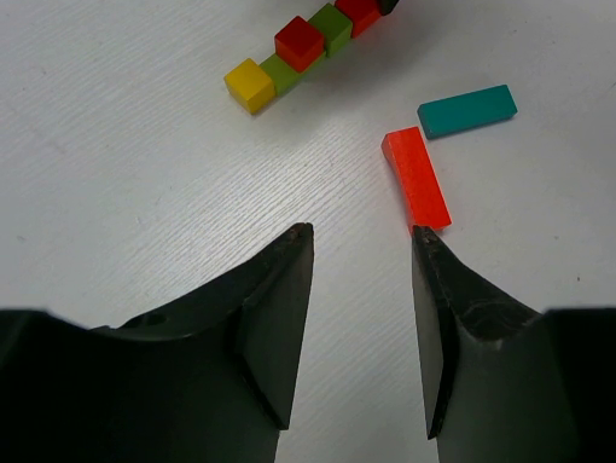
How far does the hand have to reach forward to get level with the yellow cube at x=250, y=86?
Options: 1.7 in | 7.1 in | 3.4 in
7.1 in
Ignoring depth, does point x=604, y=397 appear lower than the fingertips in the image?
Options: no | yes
yes
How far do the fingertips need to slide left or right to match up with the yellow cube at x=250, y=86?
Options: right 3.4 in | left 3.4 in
left 3.4 in
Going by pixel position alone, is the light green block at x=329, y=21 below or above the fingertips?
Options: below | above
above
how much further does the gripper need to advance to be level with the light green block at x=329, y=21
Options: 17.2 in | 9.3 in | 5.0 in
9.3 in
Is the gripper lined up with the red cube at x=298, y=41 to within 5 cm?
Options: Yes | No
No
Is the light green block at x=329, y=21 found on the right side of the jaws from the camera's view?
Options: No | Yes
No
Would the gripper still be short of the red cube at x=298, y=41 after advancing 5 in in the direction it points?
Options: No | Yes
Yes
